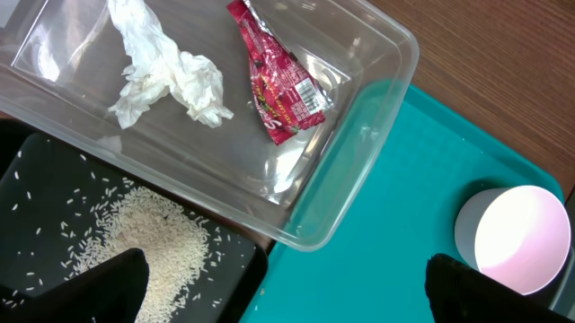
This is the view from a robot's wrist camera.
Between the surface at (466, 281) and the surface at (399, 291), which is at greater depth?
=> The surface at (399, 291)
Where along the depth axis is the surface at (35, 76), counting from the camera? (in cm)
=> Roughly 27cm
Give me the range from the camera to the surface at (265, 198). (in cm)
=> Roughly 32cm
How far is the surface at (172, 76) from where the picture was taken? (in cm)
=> Roughly 25cm
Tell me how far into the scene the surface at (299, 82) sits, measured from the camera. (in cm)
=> Roughly 28cm
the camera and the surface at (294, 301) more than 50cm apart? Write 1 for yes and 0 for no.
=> 0
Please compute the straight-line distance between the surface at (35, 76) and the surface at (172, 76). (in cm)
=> Roughly 14cm
